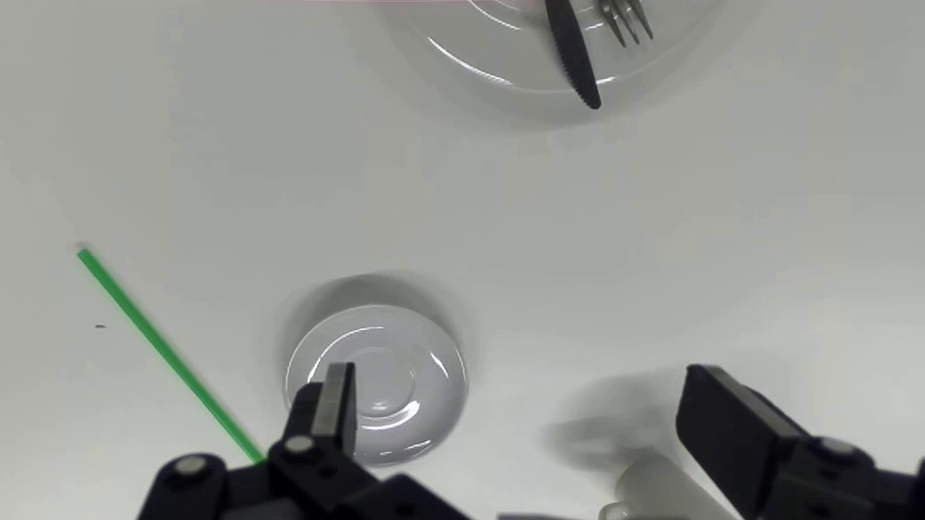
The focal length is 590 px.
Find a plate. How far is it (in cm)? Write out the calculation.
Pixel: (381, 337)
Endpoints: (314, 327), (448, 432)
Span in pixels = √((448 - 314)² + (432 - 327)²) = 170 px
Actual span ≈ 14.3 cm
Depth = focal length × actual span / span in pixels = 590 × 14.3 / 170 = 49.6 cm
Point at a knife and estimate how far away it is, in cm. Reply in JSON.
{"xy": [566, 31], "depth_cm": 37.4}
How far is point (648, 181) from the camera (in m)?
0.432
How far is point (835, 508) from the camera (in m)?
0.090
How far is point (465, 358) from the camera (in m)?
0.477
